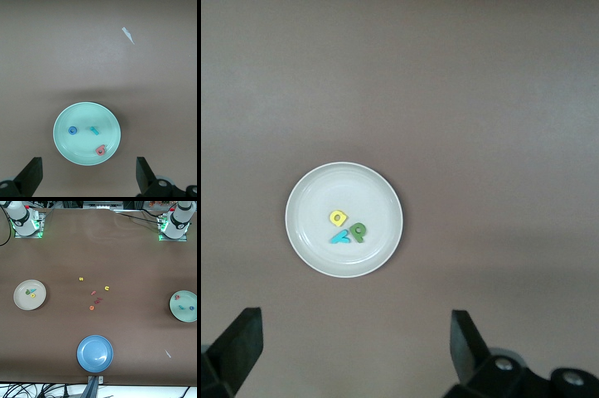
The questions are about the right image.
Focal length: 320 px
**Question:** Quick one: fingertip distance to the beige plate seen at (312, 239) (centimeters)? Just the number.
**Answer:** 41.2

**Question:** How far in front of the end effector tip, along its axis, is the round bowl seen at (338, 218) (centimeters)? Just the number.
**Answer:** 39.3

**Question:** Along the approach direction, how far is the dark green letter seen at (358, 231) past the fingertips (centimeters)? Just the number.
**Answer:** 39.0

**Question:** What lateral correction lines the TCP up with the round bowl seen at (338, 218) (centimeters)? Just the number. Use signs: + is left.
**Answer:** +5.8

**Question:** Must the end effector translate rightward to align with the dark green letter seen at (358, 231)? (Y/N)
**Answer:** N

